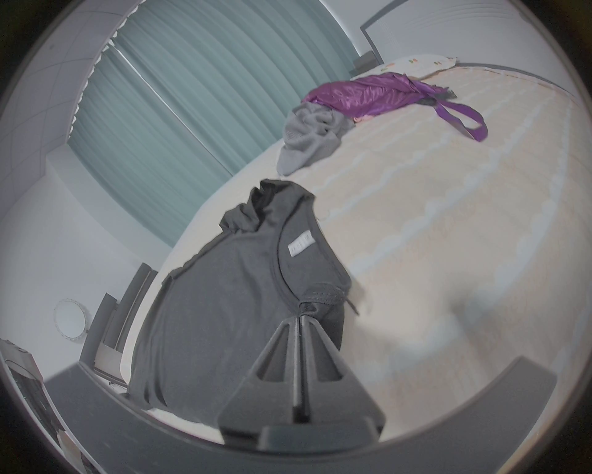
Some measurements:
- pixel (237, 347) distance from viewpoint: 14.0 cm
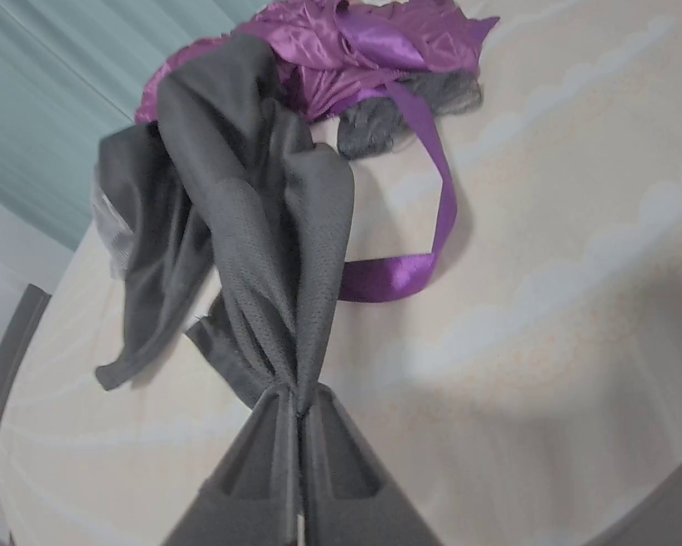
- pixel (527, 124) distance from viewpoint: 11.7 cm
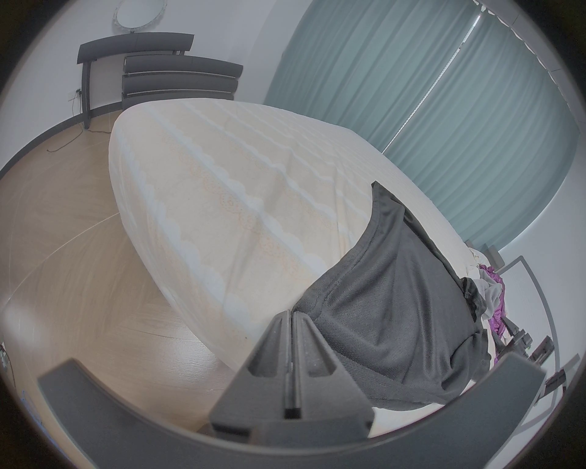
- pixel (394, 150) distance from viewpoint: 124.4 cm
